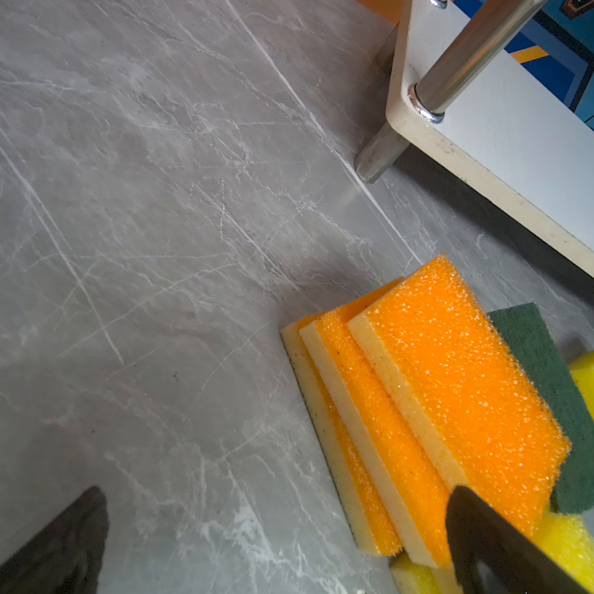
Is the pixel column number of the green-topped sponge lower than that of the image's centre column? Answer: no
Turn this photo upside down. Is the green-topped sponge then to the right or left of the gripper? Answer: left
